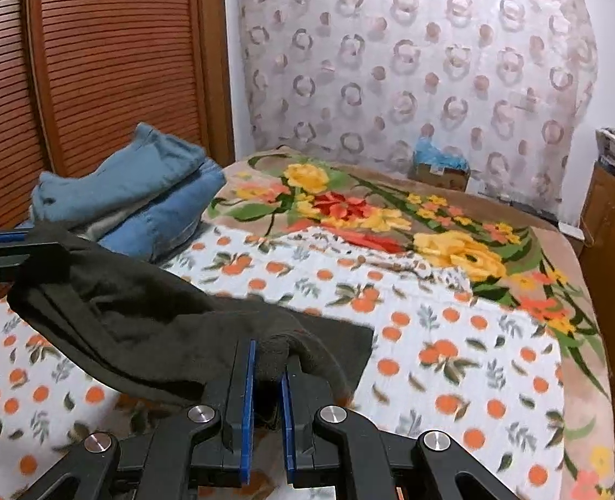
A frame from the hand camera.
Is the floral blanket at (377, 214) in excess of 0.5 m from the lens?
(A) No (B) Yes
(B)
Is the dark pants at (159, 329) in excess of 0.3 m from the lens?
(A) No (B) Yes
(A)
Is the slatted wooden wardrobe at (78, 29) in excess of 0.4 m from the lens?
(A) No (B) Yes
(B)
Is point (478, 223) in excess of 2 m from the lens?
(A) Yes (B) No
(B)
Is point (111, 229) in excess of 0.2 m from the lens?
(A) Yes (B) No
(A)
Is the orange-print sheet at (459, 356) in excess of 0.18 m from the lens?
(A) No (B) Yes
(B)
